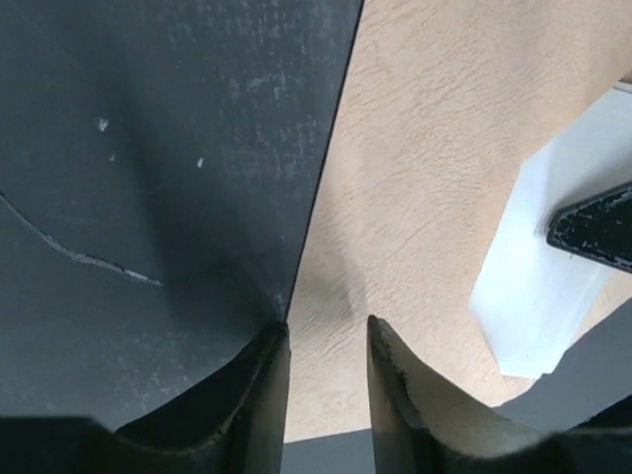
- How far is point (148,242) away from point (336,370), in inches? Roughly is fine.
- Around 3 in.
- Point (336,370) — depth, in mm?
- Around 169 mm.
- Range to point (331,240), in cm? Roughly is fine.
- Around 14 cm.
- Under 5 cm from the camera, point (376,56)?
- No.
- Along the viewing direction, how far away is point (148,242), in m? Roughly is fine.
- Around 0.12 m.
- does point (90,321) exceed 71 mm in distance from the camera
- Yes.
